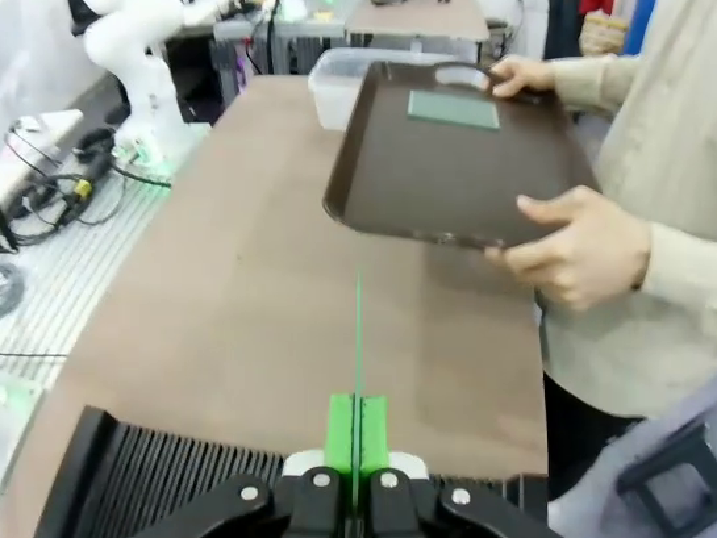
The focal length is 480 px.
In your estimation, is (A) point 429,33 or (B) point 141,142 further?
(A) point 429,33

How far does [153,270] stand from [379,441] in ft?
1.968

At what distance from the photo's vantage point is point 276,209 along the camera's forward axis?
28.52 inches

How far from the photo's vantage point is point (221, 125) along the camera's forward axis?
3.007 ft

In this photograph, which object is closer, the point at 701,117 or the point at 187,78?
the point at 701,117

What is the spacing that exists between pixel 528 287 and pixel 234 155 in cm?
56.0

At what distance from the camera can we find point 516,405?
49.0 centimetres

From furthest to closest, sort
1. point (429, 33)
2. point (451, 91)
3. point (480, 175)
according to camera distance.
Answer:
point (429, 33) → point (451, 91) → point (480, 175)

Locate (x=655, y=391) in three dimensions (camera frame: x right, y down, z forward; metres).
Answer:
(0.389, 0.154, 0.514)

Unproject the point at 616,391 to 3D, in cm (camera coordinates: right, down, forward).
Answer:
(34.8, 16.0, 55.2)

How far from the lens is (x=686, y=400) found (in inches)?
54.13

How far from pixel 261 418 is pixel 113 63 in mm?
828

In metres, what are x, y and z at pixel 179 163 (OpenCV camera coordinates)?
(-0.425, -0.255, 1.050)

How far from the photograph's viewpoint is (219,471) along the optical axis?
415 millimetres

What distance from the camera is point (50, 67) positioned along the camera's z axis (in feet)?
8.302

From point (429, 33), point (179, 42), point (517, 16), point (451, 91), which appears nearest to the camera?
point (451, 91)

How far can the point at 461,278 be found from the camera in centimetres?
62.3

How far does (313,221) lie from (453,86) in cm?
29.0

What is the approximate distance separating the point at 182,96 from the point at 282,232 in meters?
2.288

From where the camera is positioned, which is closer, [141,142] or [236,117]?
[236,117]

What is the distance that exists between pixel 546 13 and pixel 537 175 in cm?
307.2

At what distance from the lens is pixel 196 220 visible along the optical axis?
27.96 inches

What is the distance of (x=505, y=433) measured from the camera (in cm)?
46.7
